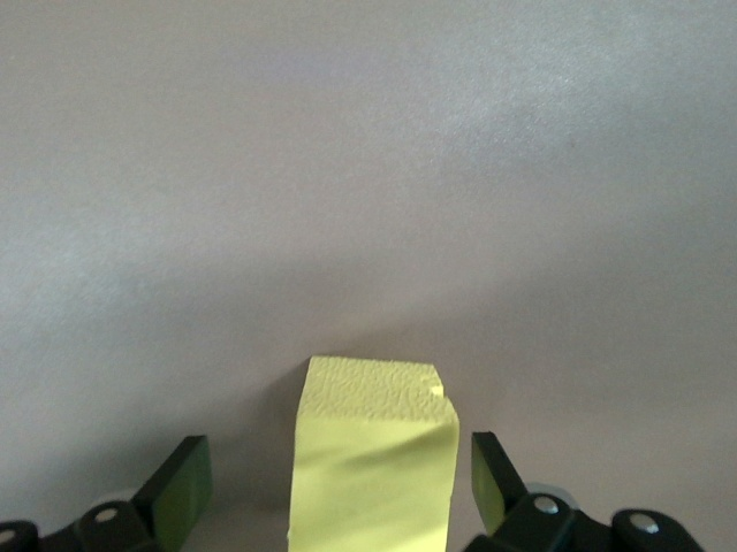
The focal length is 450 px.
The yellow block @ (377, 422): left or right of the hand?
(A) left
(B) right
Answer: (B) right
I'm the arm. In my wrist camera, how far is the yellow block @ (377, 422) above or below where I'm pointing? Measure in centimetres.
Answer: up 1.0 cm
